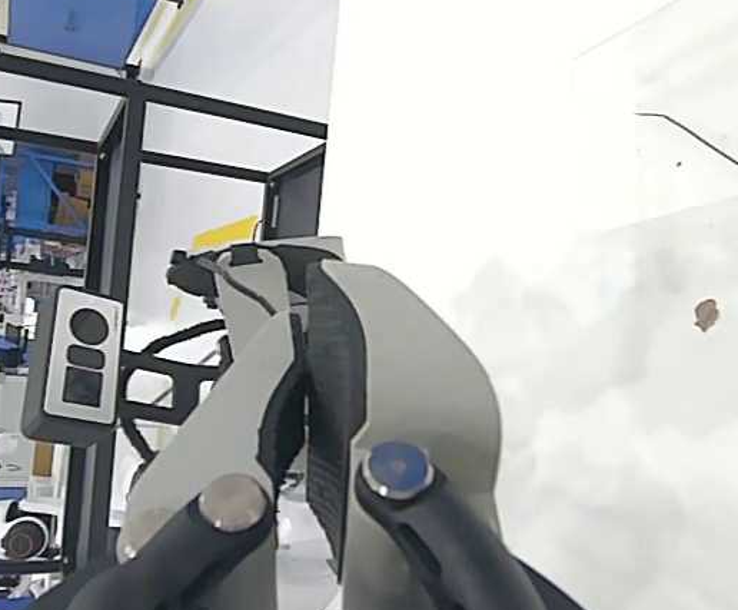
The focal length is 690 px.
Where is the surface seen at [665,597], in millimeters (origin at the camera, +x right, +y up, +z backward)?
(133, -133, -323)

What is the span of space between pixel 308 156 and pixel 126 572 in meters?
1.183

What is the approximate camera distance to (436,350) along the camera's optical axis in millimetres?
103

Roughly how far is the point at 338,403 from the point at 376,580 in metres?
0.028

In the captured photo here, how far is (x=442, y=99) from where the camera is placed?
522mm

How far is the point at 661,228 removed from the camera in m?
0.339

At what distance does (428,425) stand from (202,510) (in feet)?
0.103

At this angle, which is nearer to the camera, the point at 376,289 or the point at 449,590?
the point at 449,590

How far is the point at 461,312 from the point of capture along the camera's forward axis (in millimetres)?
480

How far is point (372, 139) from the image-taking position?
0.621 metres

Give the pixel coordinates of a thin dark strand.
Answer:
(700,139)

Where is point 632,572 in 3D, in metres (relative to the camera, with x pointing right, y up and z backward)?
(0.124, -0.127, -0.339)

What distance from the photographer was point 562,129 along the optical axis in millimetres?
405

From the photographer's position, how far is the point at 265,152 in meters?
2.486

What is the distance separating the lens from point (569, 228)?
0.395 metres

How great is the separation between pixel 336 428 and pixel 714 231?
10.48 inches
